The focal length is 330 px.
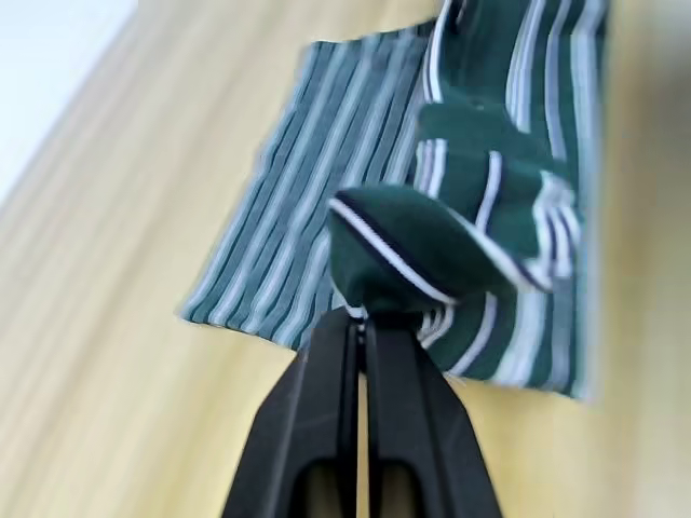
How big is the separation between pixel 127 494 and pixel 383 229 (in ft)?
0.911

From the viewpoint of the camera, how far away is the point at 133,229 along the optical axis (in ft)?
1.227

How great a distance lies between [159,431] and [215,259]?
141mm

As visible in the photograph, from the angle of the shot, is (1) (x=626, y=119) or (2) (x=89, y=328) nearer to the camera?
(1) (x=626, y=119)

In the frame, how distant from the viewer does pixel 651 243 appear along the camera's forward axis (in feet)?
0.548

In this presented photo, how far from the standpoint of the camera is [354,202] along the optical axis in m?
0.083

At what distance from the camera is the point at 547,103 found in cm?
21.4

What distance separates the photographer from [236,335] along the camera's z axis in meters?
0.248

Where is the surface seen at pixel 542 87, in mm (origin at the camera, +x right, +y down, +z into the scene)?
(129, -129, 219)

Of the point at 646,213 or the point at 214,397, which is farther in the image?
the point at 214,397

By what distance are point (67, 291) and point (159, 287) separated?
15.8cm

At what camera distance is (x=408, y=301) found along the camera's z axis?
84 mm

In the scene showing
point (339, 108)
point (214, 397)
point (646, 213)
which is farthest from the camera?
point (339, 108)

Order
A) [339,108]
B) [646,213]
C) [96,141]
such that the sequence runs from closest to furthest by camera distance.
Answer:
[646,213] < [339,108] < [96,141]

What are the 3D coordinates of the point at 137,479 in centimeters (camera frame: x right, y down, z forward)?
(-15.1, 14.2, 23.2)

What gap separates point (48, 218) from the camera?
0.485 metres

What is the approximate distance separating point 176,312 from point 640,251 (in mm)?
326

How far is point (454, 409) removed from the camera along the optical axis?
60 millimetres

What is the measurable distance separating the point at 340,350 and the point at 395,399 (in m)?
0.016

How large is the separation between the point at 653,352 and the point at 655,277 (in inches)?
1.50

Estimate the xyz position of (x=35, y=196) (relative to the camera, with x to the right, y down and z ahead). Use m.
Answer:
(-0.527, -0.141, 0.542)

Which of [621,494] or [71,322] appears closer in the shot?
[621,494]

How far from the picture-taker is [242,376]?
231 millimetres
